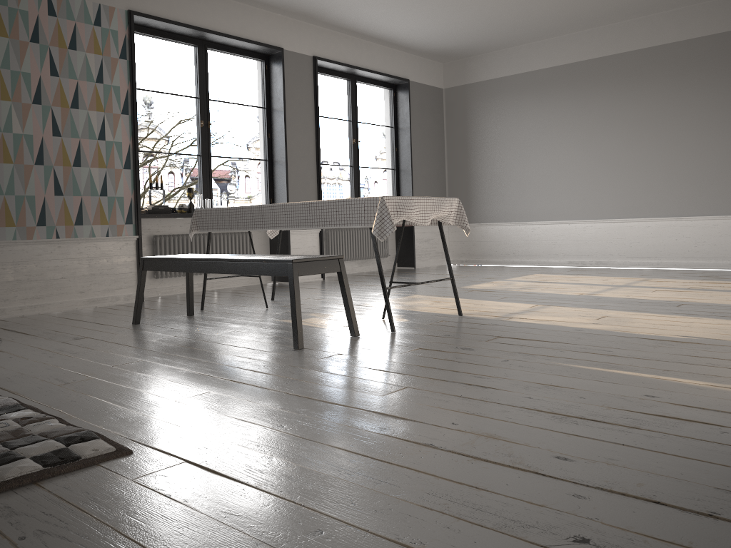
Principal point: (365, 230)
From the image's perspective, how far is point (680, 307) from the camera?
4.24 meters

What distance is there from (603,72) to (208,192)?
5.03m

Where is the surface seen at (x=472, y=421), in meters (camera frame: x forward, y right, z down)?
(1.96, 0.33, 0.59)

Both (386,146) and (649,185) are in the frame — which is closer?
(649,185)

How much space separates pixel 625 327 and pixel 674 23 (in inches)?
206

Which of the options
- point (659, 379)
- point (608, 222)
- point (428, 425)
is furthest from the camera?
point (608, 222)

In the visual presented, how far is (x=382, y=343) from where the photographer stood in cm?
330

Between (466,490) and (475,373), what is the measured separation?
1.14 m

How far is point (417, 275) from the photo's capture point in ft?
25.1

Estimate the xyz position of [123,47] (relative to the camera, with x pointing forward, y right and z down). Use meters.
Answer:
(5.64, -2.16, -1.64)

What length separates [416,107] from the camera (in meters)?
8.91

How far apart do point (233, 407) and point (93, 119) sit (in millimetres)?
4046

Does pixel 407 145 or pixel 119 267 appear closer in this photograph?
pixel 119 267

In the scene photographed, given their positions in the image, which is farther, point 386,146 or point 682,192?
point 386,146

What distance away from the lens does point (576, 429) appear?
1.86m

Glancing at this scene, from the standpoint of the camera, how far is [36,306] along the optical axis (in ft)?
16.5

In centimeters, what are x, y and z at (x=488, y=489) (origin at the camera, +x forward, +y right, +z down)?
(146, 28, 60)

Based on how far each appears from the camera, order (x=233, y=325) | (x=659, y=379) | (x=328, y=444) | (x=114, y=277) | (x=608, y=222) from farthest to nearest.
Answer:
(x=608, y=222)
(x=114, y=277)
(x=233, y=325)
(x=659, y=379)
(x=328, y=444)

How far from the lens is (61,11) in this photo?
17.2 feet

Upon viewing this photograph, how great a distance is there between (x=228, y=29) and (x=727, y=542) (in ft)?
20.7

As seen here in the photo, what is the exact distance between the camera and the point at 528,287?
18.9 ft

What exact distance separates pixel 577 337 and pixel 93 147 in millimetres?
4239

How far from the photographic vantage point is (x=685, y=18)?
7.22 m
